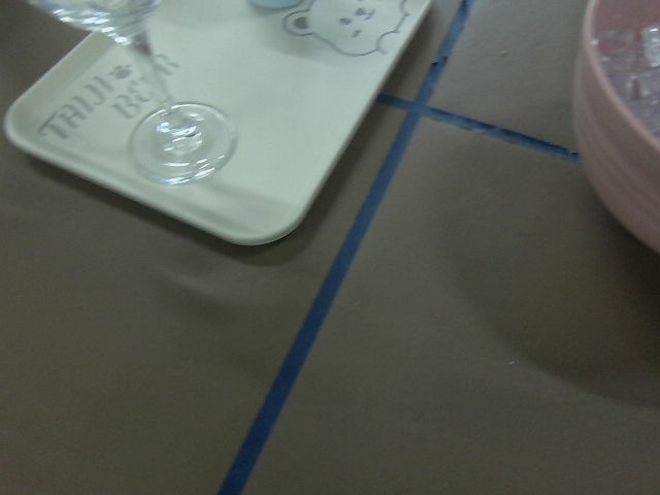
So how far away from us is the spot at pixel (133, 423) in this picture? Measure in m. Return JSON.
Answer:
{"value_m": 0.255}
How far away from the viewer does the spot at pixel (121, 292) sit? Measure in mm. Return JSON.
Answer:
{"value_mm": 287}
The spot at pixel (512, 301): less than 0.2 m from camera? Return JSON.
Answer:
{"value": false}
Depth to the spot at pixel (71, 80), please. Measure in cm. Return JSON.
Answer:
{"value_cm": 36.4}
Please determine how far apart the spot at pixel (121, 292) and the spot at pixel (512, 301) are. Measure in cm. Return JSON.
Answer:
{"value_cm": 22.9}
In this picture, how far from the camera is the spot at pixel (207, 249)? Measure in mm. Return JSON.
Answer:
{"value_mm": 297}
